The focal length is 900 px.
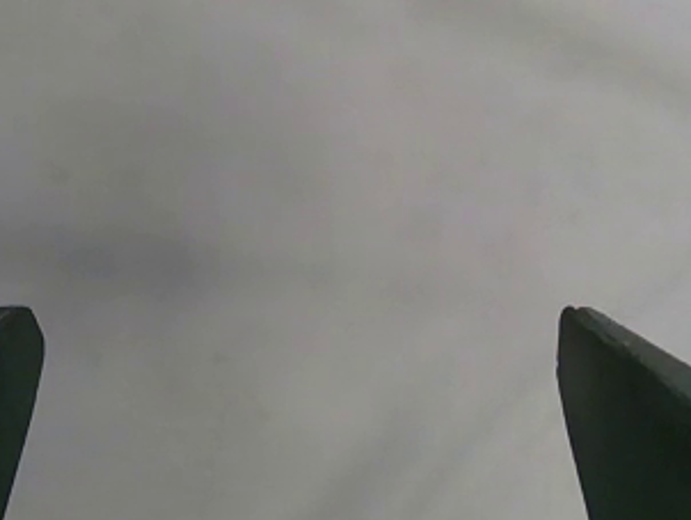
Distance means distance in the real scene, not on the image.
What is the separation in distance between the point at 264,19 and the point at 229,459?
10.9 centimetres

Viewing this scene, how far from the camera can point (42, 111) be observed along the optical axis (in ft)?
0.62

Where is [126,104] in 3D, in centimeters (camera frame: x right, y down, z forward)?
(-4.9, -3.5, 19.7)

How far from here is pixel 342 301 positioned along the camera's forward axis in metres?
0.23

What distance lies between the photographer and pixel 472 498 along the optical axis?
26.3cm

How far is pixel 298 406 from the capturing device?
0.765 ft

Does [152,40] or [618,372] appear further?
[152,40]

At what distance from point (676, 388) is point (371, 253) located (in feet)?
0.43

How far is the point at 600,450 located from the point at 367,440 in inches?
4.83

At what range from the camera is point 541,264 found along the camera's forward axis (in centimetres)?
25.4

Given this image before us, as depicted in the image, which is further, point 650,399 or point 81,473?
point 81,473

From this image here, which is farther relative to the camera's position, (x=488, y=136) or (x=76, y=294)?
(x=488, y=136)

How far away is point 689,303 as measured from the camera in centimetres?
28.1

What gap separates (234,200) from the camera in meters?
0.21

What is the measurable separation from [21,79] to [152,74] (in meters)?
0.03

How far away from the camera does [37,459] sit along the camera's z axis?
0.685 feet

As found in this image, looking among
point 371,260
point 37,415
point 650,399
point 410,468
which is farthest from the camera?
point 410,468

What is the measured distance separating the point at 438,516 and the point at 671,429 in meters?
0.17

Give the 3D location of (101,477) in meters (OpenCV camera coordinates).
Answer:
(-0.058, 0.051, 0.216)

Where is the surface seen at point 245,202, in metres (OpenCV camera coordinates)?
(-0.024, -0.014, 0.214)

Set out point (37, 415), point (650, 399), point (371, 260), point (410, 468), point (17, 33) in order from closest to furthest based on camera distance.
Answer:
point (650, 399) → point (17, 33) → point (37, 415) → point (371, 260) → point (410, 468)

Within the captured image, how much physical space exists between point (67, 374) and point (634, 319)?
0.542 ft

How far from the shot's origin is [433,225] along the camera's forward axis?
0.24m
